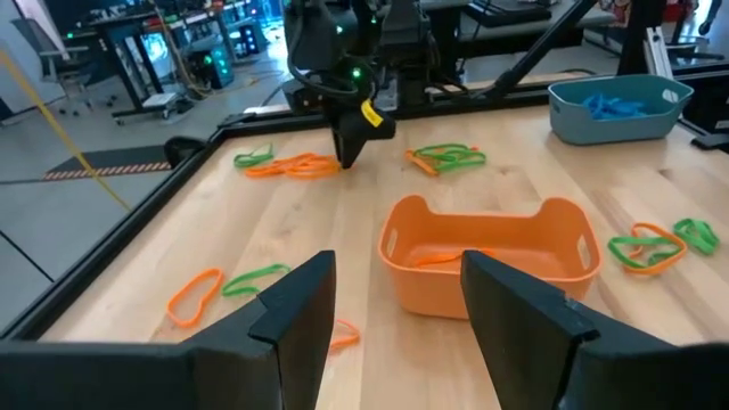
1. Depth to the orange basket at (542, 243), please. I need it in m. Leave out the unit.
0.323
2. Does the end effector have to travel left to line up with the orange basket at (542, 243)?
no
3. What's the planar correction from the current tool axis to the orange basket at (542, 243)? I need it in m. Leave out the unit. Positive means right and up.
[0.143, -0.084]
